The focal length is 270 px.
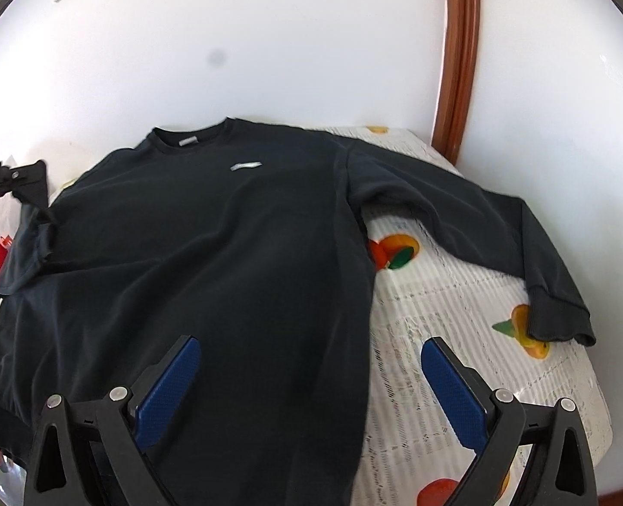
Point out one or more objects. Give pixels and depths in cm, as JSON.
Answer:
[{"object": "black long-sleeved sweatshirt", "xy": [236, 253], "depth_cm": 24.2}, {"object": "fruit-print tablecloth", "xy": [443, 313], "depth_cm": 21.1}]

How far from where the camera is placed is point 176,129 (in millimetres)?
463

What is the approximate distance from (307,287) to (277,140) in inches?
12.35

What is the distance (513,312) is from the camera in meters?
0.20

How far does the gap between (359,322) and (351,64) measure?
0.49 m

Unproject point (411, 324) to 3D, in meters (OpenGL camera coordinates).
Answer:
(0.084, -0.059, -0.206)

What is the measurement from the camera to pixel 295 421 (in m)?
0.14

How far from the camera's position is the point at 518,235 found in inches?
10.15

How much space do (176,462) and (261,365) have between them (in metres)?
0.09

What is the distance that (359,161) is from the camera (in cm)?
32.4

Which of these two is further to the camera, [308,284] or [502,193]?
[502,193]

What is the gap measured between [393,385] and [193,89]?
0.56 meters

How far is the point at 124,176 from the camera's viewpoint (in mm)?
382

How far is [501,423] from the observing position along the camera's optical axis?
0.168 feet

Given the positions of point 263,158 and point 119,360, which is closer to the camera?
point 119,360

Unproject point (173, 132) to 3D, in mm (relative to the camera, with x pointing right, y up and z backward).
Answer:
(-284, 254, -463)

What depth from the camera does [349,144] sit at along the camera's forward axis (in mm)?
398
